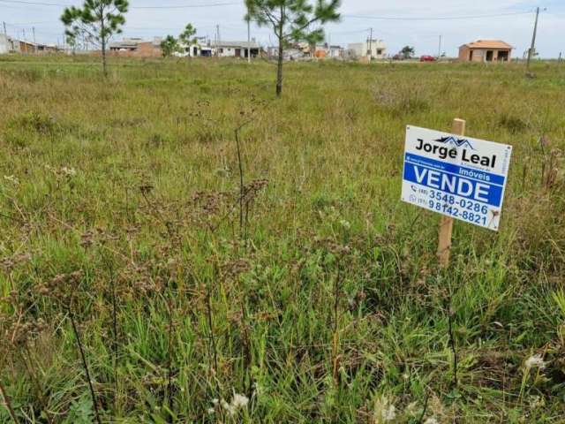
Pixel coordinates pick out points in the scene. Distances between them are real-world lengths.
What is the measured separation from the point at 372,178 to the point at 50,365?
3.05 meters

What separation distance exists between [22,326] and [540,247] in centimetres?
266

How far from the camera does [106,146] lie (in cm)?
512

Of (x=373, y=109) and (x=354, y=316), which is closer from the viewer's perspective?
(x=354, y=316)

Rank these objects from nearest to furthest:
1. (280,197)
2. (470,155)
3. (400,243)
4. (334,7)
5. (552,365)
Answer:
(552,365) < (470,155) < (400,243) < (280,197) < (334,7)

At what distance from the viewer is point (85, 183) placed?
3770 millimetres

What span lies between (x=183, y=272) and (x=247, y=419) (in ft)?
3.46

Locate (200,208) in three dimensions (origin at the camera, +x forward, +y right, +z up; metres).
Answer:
(2.61, -0.52, 0.02)

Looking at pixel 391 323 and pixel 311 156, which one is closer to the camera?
pixel 391 323

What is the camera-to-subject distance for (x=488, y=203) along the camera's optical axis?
6.86ft

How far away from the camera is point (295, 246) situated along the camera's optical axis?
8.34ft

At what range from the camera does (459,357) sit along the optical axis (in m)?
1.74

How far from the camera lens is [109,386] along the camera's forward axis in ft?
5.23

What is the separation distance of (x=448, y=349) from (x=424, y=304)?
13.3 inches

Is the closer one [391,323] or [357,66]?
[391,323]

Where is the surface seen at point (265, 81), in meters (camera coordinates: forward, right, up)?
(14.14, -0.59, 4.50)

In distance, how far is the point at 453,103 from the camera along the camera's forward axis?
8.48m

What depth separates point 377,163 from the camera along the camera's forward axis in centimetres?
447

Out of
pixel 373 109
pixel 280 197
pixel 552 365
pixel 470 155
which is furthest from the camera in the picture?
pixel 373 109

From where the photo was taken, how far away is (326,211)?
3.06 meters

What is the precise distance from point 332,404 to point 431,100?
8.35m

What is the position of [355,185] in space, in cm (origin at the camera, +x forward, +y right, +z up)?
(365, 65, 24)

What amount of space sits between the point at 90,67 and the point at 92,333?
22.3 meters
